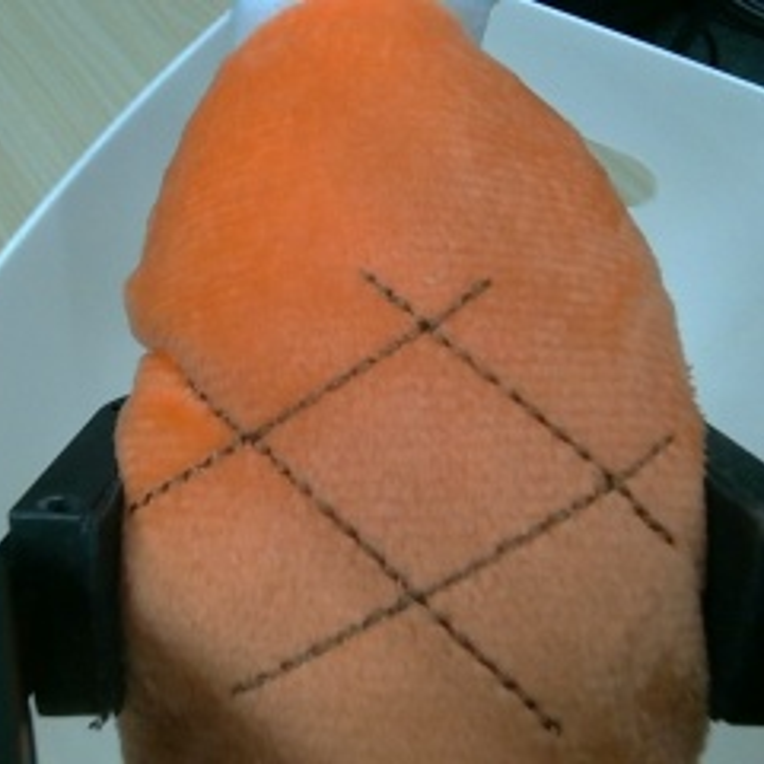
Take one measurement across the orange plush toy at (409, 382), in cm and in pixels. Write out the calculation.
Actual size ≈ 5.9 cm
Edges: (138, 382), (689, 382)
Size in pixels = 689 - 138 = 551 px
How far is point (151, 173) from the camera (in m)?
0.196
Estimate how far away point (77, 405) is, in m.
0.207
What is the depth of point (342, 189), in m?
0.070
